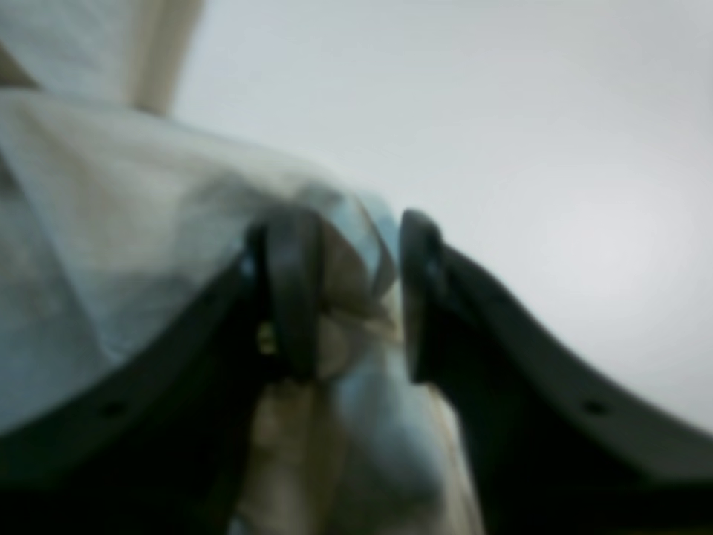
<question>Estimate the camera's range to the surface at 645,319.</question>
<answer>~4.7 inches</answer>
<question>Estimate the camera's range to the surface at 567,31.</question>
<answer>~3.9 inches</answer>
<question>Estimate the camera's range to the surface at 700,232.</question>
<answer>~4.5 inches</answer>
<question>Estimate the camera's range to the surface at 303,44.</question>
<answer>~3.9 inches</answer>
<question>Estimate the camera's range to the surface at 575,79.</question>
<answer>~4.1 inches</answer>
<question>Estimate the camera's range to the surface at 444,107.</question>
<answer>~4.1 inches</answer>
